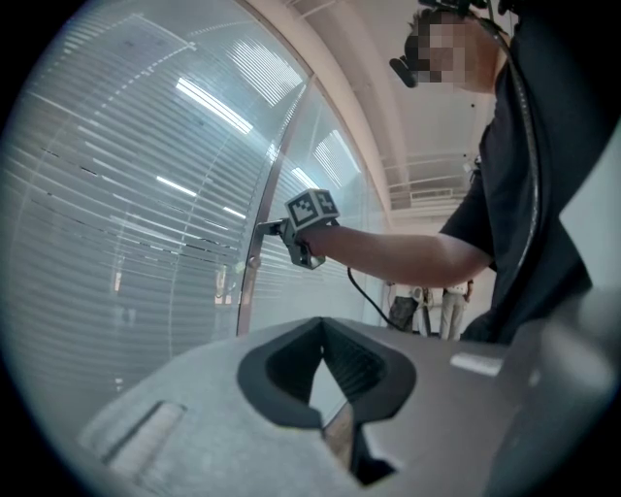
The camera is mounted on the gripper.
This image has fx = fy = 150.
Measured from the camera, point column 412, row 194 is 130 inches away.
The range from the camera to point column 212, row 321 is 11 inches.
The scene depth at point column 363, row 262 is 10 inches.
The scene depth at point column 298, row 145 is 23 inches.
The distance between the camera and point column 341, row 149 comes out to 40 inches.
Along the camera's viewing axis, point column 233, row 316 is 13 inches out.
